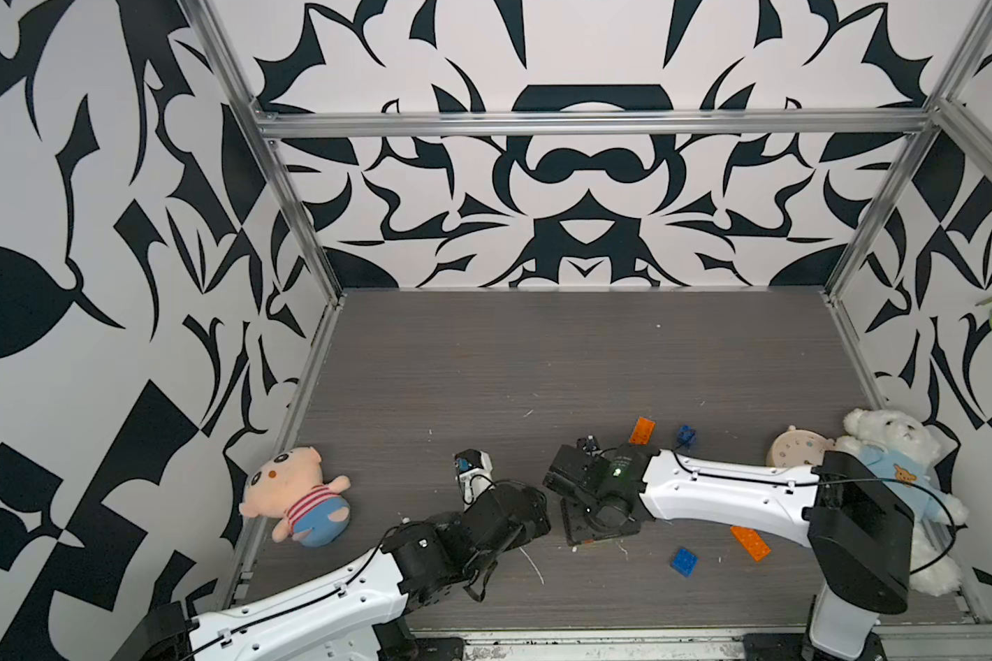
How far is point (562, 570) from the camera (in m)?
0.85
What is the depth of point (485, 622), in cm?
79.3
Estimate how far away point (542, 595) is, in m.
0.82
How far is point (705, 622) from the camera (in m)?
0.80
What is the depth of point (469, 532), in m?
0.60
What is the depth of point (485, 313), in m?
1.25
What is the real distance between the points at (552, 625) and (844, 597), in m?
0.44
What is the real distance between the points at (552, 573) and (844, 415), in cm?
59.4
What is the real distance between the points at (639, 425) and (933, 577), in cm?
49.0
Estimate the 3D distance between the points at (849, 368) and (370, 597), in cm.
102.4
